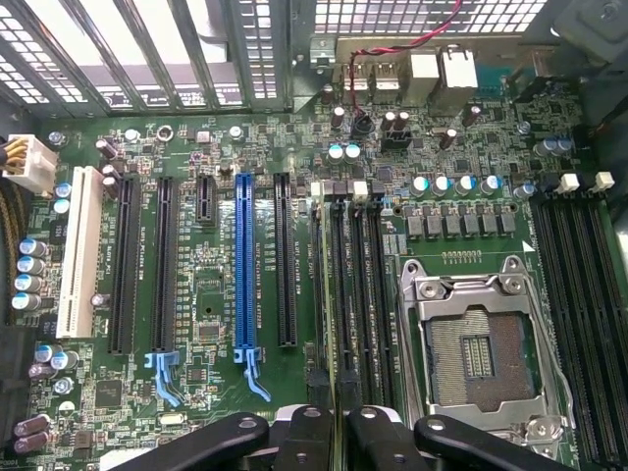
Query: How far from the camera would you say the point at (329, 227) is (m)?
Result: 0.205 m
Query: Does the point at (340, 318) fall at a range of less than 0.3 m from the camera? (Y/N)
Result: Y
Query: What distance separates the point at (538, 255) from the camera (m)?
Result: 0.210 m
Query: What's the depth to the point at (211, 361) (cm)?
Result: 18.9 cm
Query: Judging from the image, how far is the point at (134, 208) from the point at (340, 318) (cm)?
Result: 12.3 cm
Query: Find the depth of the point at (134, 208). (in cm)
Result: 20.5 cm
